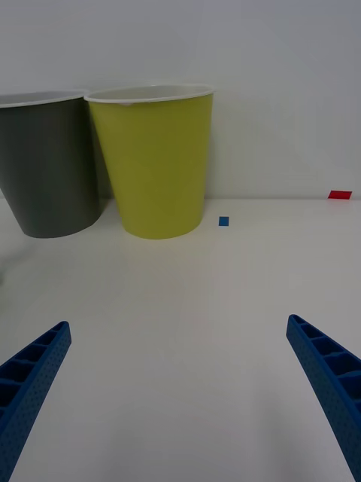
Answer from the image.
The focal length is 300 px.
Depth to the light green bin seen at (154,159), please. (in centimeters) 44 centimeters
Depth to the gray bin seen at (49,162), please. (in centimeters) 49 centimeters
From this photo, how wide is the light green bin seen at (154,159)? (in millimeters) 167 millimeters
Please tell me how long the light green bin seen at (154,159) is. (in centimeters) 28 centimeters
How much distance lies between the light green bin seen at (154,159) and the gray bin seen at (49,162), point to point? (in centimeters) 18 centimeters
